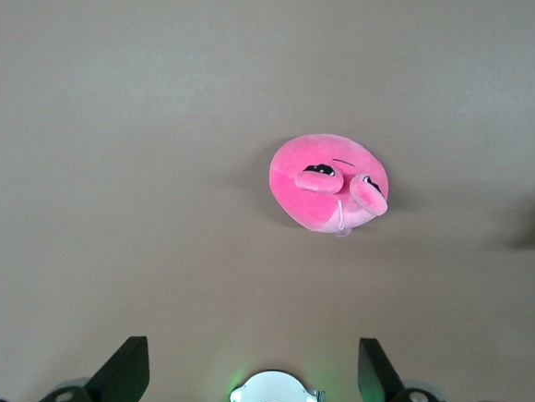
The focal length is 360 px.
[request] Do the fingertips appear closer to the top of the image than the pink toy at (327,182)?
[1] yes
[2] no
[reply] 2
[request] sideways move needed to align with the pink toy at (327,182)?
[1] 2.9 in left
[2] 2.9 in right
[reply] 2
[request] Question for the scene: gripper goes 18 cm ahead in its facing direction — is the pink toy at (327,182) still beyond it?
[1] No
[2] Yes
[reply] 2
